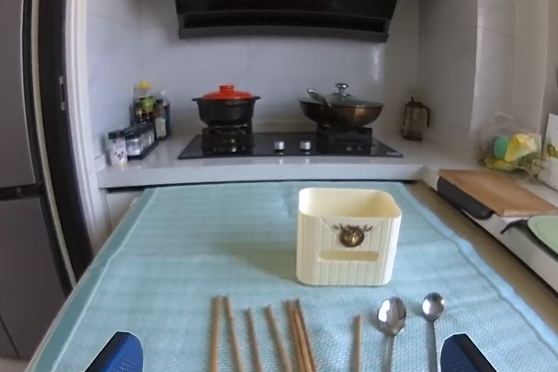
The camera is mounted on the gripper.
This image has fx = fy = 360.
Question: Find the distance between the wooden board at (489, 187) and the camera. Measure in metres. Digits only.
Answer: 0.837

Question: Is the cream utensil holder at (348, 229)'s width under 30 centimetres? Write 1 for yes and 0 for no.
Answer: 1

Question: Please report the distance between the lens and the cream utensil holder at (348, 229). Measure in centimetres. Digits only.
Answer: 52.9

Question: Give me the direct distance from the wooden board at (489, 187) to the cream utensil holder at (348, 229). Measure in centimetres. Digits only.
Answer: 55.1

